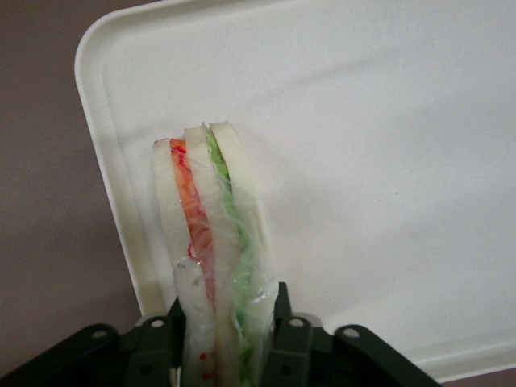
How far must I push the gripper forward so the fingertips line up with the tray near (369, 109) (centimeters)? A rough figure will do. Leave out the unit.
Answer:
5
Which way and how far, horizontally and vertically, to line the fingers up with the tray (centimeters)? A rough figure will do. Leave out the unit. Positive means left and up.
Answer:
[-8, 10]
